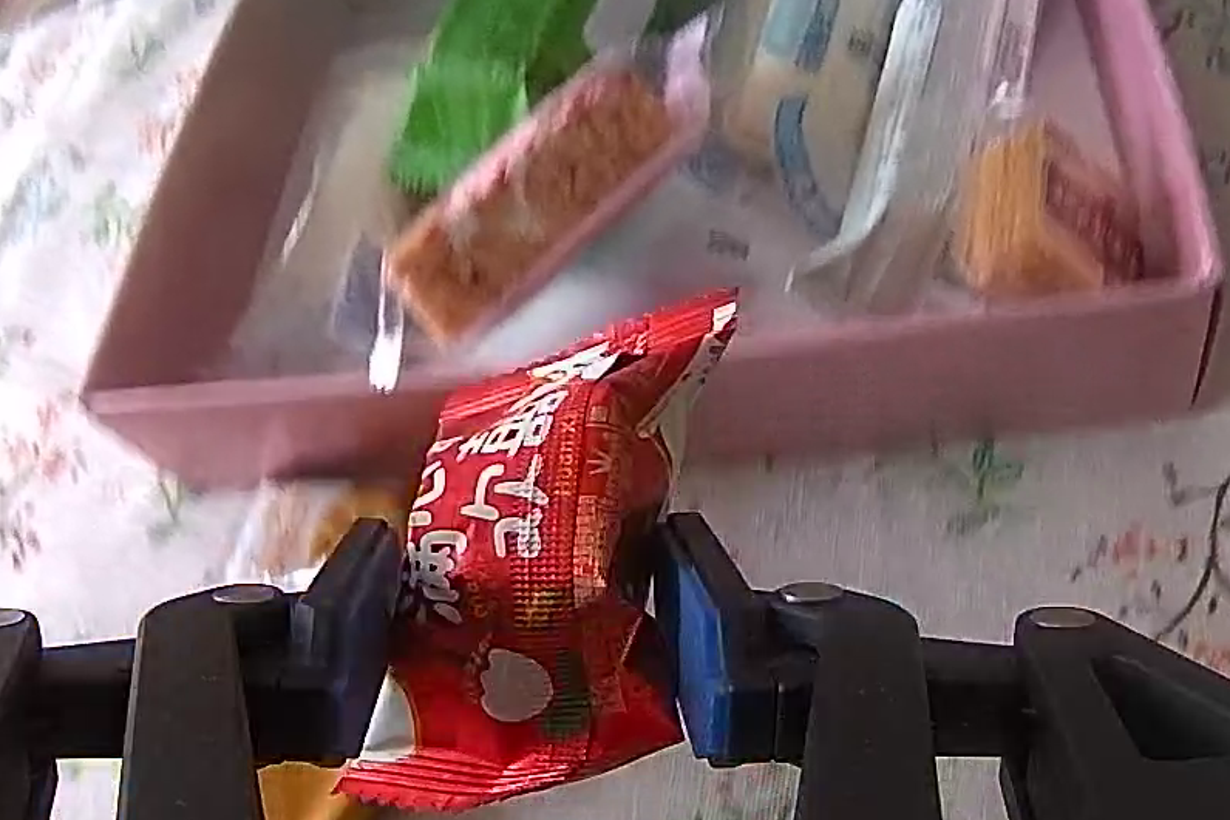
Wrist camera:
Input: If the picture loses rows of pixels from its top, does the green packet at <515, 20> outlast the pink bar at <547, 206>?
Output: no
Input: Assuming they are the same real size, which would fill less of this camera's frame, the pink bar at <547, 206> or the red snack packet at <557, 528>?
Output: the pink bar
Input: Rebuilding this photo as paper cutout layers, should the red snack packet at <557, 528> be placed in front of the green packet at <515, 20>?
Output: yes
